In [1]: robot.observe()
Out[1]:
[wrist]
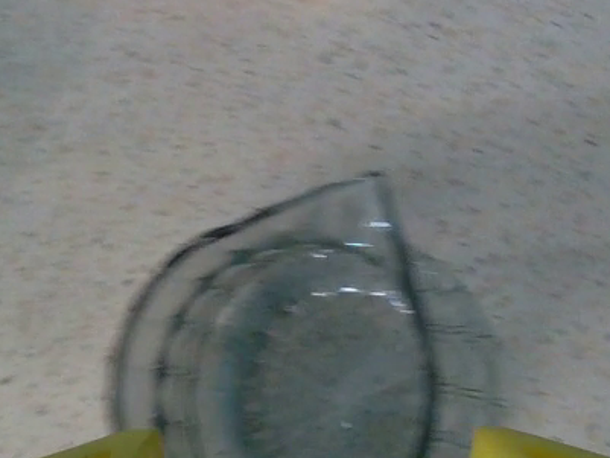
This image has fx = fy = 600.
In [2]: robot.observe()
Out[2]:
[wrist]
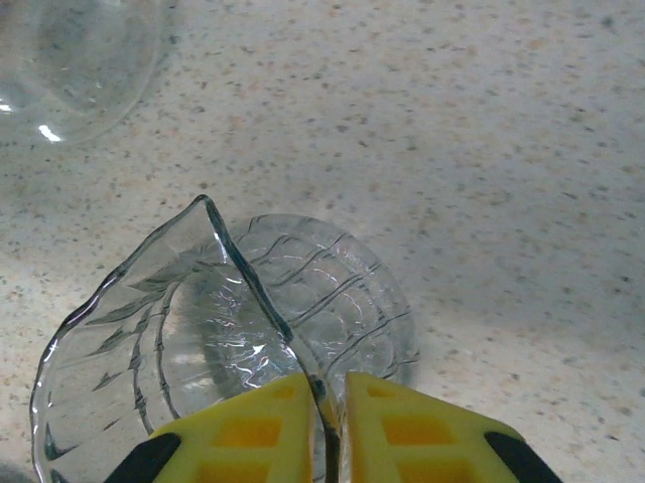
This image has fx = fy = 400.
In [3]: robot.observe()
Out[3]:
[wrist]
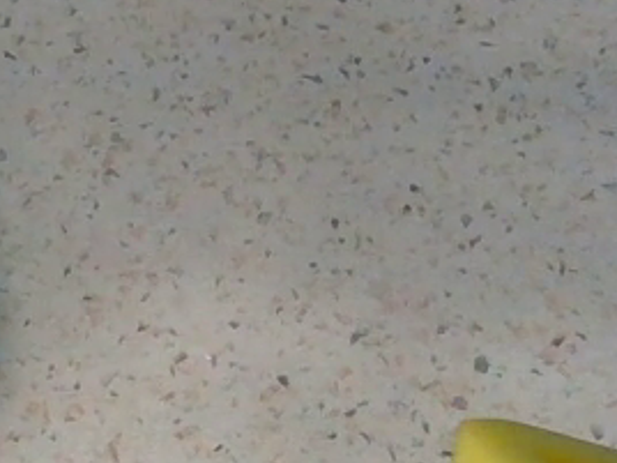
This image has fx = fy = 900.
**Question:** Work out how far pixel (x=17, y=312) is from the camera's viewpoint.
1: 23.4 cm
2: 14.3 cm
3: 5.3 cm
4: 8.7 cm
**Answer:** 1: 23.4 cm

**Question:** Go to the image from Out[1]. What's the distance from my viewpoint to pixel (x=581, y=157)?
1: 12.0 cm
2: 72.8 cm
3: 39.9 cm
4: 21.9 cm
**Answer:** 4: 21.9 cm

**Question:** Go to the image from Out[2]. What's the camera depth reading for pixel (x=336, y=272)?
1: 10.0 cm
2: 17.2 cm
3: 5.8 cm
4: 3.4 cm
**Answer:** 2: 17.2 cm

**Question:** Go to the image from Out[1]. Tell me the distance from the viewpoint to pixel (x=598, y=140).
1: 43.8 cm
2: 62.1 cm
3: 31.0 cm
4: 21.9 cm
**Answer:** 4: 21.9 cm

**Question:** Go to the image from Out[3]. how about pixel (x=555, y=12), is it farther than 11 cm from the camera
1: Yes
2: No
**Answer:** 1: Yes

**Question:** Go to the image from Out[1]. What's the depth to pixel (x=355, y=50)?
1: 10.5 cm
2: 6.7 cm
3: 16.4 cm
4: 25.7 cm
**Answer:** 4: 25.7 cm

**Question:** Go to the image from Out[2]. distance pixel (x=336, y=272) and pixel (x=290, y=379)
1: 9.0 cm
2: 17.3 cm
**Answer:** 1: 9.0 cm

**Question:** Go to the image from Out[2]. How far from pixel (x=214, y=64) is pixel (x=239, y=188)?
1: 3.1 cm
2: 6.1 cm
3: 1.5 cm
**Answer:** 2: 6.1 cm

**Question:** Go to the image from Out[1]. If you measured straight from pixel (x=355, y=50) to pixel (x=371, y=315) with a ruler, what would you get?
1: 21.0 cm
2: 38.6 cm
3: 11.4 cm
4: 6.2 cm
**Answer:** 3: 11.4 cm

